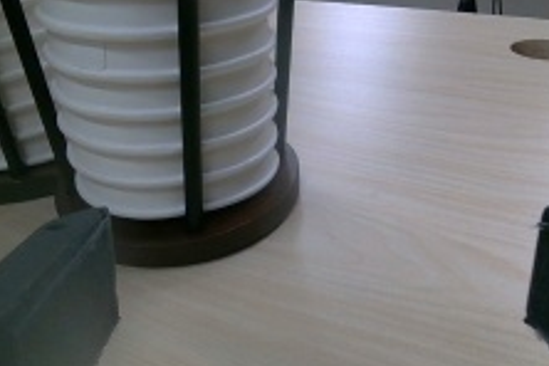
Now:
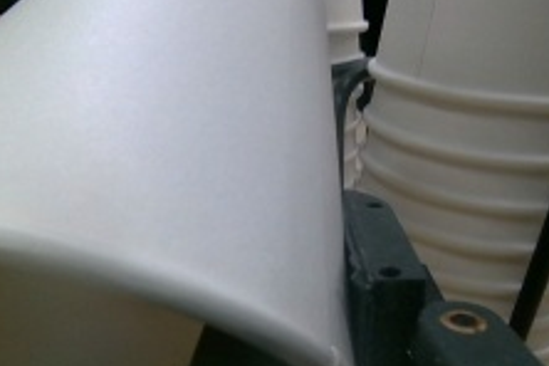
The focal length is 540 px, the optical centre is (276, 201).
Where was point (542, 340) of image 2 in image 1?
[229, 121]
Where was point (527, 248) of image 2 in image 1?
[171, 31]
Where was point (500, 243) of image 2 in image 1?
[146, 29]
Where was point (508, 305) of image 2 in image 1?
[176, 94]
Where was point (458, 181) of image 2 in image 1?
out of view
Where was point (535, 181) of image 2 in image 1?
out of view
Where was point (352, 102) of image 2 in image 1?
out of view
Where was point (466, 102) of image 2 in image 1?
out of view
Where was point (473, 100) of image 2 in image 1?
out of view
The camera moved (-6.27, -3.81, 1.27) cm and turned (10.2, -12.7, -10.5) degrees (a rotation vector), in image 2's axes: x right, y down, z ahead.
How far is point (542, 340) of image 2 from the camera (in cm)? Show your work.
Match in image 1: (229, 121)
Lens distortion: small
With the camera's turn undone = (229, 121) rotated by (-10.2, 12.7, 10.5) degrees = (355, 221)
Parallax in x = 355 - 542 = -187 px
Pixels from centre = 355 - 276 = 79 px
Depth = (focal length · move right - pixels from centre · move ahead) / parallax = (540 · (-6.27) - 79 · 1.27) / (-187) = (-3385.8 - 100.33) / (-187) = -3486.13 / (-187) = 18.6 cm
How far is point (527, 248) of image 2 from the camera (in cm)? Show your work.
Match in image 1: (171, 31)
Lens distortion: small
With the camera's turn undone = (171, 31) rotated by (-10.2, 12.7, 10.5) degrees = (316, 129)
Parallax in x = 316 - 527 = -211 px
Pixels from centre = 316 - 276 = 40 px
Depth = (focal length · move right - pixels from centre · move ahead) / parallax = (540 · (-6.27) - 40 · 1.27) / (-211) = (-3385.8 - 50.8) / (-211) = -3436.6 / (-211) = 16.3 cm
